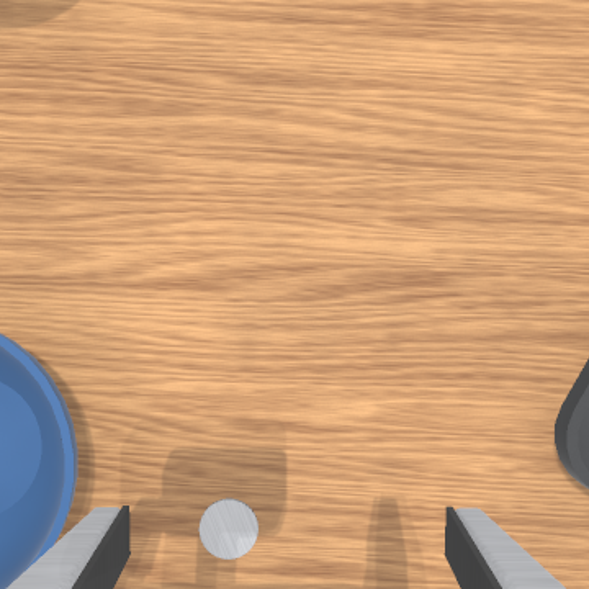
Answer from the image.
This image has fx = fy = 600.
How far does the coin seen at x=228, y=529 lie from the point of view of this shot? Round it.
9 in
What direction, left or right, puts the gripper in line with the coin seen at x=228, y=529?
left
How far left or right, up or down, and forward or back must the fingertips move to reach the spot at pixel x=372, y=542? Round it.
right by 1 in, down by 2 in, forward by 3 in
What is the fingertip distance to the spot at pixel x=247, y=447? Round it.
3 in
